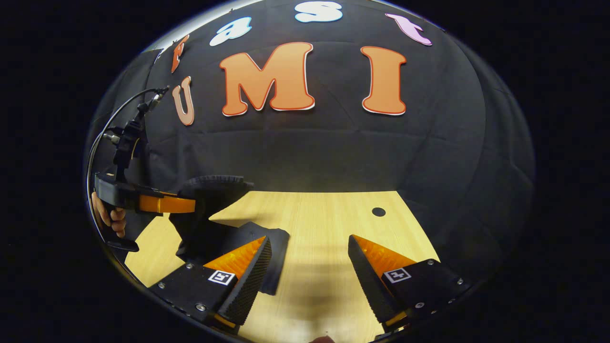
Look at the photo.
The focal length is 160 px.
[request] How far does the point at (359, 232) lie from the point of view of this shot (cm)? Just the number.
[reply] 43.2
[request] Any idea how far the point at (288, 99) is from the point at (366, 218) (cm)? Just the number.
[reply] 52.4
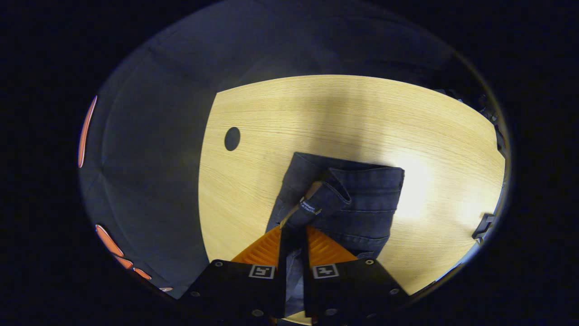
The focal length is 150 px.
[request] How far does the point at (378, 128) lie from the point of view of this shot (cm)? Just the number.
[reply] 17.0
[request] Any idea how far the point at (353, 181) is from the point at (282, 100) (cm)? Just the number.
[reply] 20.7
